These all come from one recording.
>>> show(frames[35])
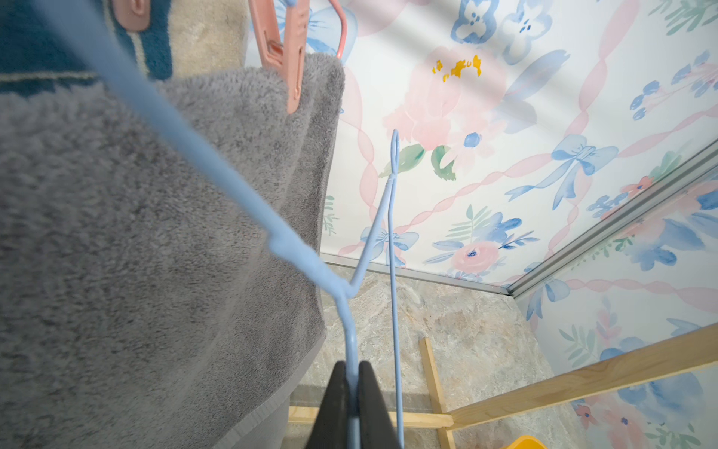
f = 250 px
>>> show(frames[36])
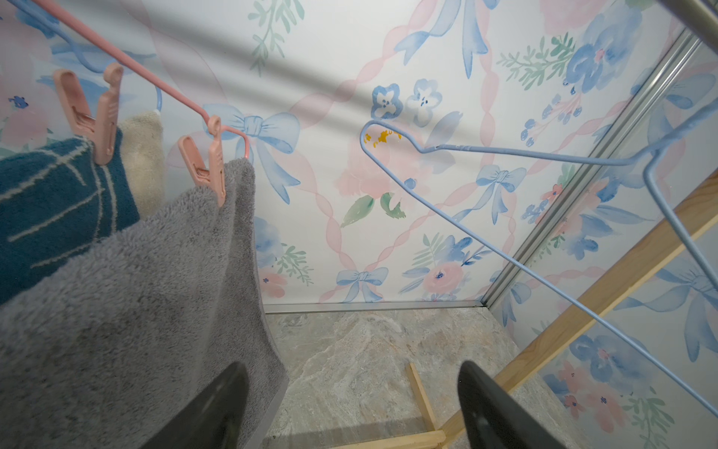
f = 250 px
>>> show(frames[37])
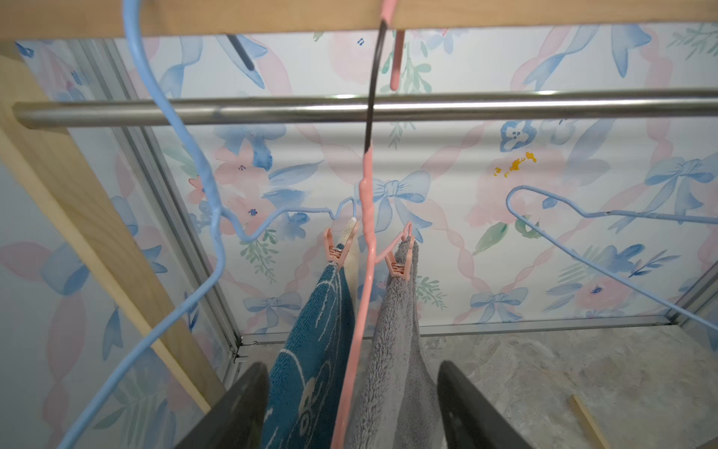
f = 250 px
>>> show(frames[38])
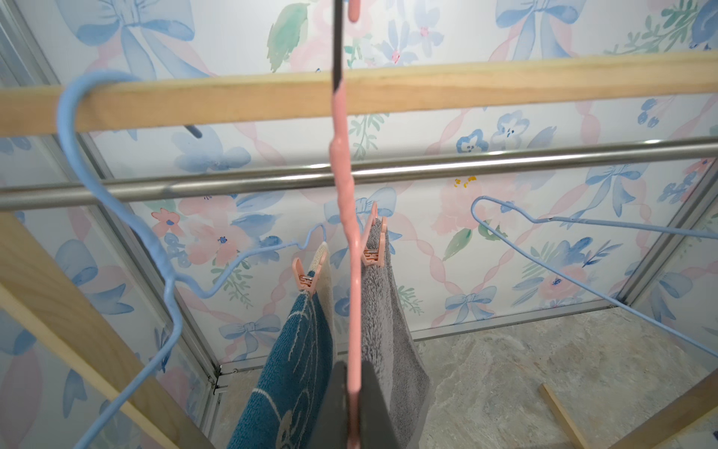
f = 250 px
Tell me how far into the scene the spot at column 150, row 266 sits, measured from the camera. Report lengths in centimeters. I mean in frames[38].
about 45.3 centimeters
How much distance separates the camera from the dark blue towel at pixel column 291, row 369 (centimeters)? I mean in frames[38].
about 23.6 centimeters
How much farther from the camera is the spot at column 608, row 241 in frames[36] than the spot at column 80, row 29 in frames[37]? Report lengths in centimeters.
50.8 centimeters
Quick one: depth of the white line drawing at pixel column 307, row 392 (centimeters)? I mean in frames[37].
about 22.1 centimeters
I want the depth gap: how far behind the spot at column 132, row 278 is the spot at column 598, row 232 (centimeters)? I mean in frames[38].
about 18.6 centimeters
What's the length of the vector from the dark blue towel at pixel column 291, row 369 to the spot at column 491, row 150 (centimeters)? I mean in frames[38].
about 47.3 centimeters
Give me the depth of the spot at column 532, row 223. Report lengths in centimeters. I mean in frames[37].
about 52.7 centimeters
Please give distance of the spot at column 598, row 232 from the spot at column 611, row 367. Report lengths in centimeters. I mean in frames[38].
about 30.1 centimeters
